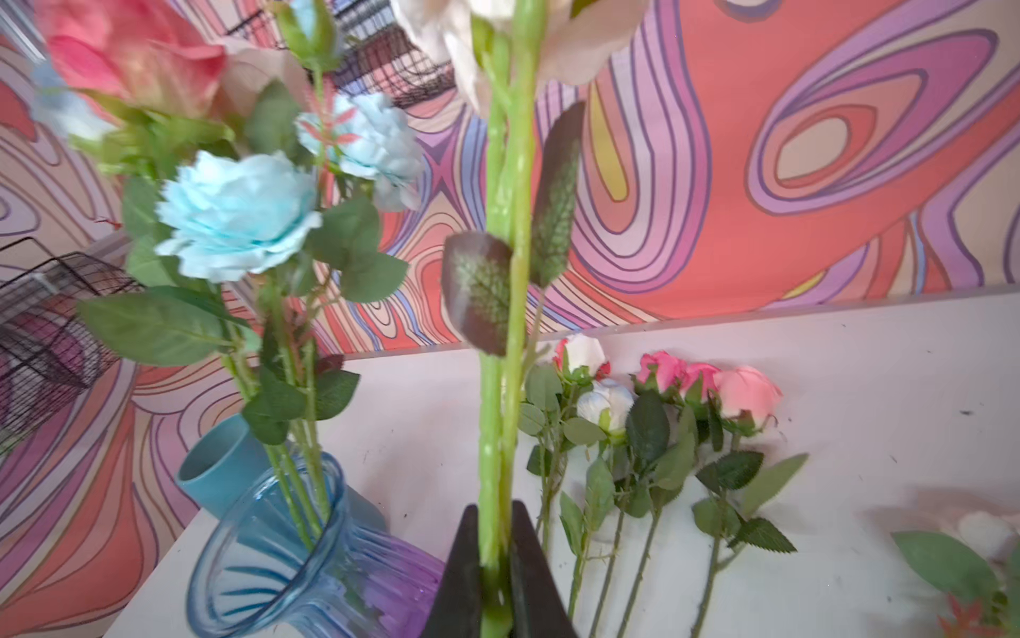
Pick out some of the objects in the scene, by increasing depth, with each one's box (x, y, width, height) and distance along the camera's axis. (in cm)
1. light blue artificial flower: [156, 152, 166, 130]; 15.2 cm
2. pink artificial rose: [35, 0, 192, 118]; 17.0 cm
3. light blue artificial flower: [295, 93, 129, 118]; 18.8 cm
4. blue purple glass vase: [187, 455, 257, 183]; 23.3 cm
5. teal cup: [175, 414, 211, 117]; 29.9 cm
6. pink artificial rose: [714, 366, 69, 61]; 33.2 cm
7. pink artificial rose: [680, 363, 40, 39]; 38.3 cm
8. pink artificial rose: [636, 351, 51, 43]; 41.1 cm
9. black wire basket: [226, 0, 229, 108]; 44.2 cm

